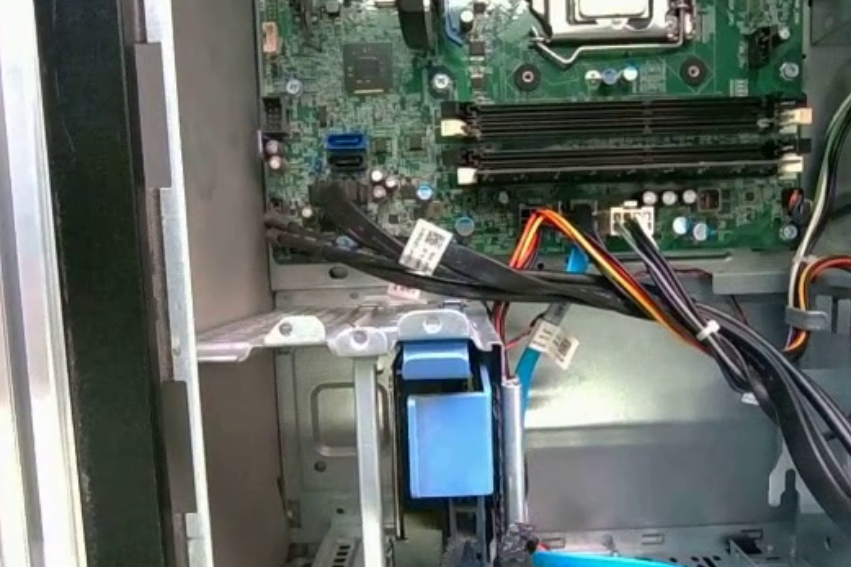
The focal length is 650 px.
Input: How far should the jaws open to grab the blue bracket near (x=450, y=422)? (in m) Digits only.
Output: 0.021
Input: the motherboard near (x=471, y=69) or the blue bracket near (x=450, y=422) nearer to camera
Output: blue bracket
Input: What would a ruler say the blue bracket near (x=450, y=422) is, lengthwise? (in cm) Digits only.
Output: 3.9
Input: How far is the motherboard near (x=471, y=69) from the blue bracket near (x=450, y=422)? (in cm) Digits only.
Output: 18.6
